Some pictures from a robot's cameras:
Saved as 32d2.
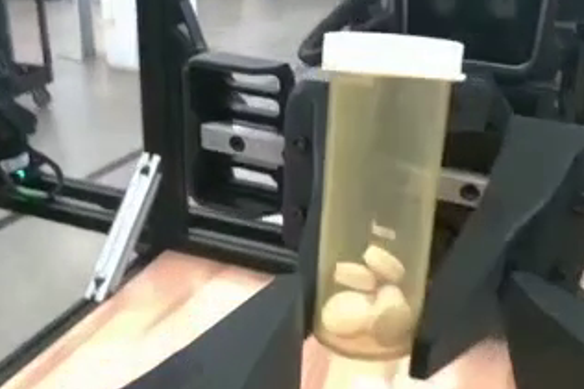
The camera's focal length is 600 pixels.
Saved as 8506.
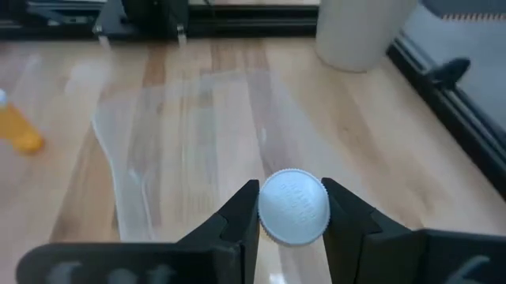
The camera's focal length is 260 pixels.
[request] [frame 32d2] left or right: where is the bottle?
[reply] right
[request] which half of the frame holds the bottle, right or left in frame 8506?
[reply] left
